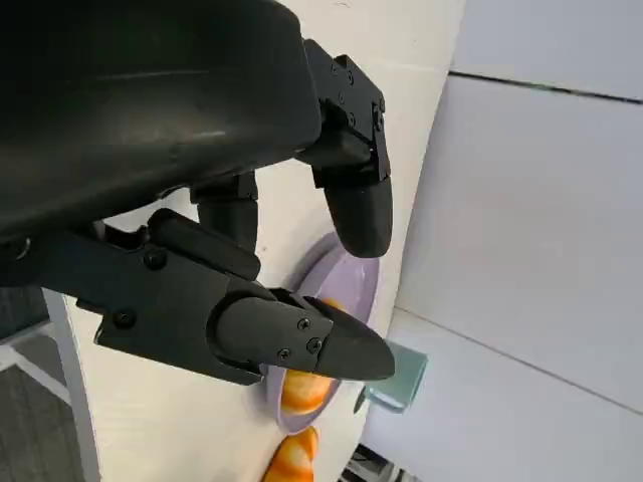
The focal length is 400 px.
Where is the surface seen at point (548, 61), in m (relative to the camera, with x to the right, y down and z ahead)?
(0.274, -0.225, 0.485)

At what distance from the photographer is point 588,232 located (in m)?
0.513

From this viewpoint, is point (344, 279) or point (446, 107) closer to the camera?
point (344, 279)

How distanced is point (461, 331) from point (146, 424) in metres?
0.536

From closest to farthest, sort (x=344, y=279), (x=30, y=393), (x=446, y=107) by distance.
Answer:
1. (x=344, y=279)
2. (x=446, y=107)
3. (x=30, y=393)

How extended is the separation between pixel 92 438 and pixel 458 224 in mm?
531

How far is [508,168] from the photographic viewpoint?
545 mm

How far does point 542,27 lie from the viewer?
0.479 m

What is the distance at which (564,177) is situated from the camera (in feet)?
1.679

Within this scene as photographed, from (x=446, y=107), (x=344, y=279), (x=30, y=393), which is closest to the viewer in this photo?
(x=344, y=279)

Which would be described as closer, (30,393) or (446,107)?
(446,107)

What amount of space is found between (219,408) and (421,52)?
404 mm

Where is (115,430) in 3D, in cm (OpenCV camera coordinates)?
(-10.4, 9.3, 19.3)

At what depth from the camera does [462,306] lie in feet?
2.065

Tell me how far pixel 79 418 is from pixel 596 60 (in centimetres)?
59.1

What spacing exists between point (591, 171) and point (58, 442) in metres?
1.261

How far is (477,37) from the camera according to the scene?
0.519m

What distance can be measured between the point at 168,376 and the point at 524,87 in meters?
0.528

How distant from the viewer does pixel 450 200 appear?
23.41 inches

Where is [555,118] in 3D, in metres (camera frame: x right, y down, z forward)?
(0.292, -0.159, 0.502)

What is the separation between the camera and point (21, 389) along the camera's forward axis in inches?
33.42

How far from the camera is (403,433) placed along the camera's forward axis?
0.761m
